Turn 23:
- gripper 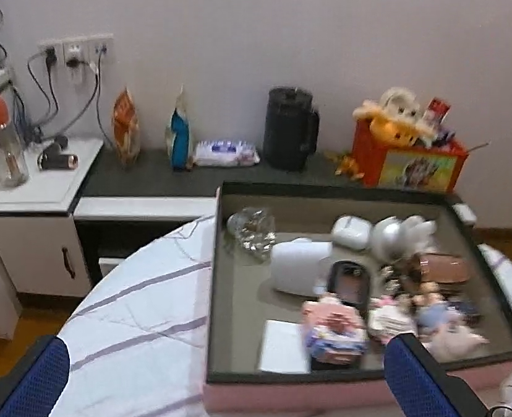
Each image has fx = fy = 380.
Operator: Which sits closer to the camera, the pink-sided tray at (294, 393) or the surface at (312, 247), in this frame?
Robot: pink-sided tray at (294, 393)
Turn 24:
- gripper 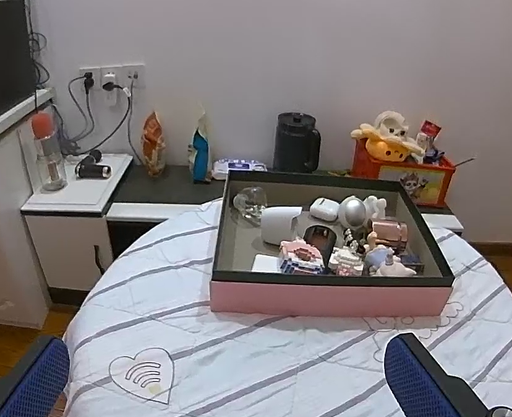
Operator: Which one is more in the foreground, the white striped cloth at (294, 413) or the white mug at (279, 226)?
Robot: white striped cloth
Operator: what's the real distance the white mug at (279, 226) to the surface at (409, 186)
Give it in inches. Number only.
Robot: 34.9
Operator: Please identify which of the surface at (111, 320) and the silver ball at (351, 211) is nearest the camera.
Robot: surface at (111, 320)
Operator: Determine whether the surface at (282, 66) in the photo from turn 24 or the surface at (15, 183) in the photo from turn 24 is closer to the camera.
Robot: surface at (15, 183) in the photo from turn 24
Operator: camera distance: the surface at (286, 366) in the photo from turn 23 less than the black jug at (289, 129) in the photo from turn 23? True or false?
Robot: true
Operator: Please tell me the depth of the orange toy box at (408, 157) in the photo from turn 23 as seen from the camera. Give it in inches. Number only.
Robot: 41.2
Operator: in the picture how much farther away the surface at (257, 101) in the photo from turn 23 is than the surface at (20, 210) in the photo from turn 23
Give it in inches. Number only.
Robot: 11.7
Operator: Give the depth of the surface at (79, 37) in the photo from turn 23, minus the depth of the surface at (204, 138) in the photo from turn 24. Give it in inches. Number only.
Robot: -9.0
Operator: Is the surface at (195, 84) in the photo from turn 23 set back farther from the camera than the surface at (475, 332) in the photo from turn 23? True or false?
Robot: true
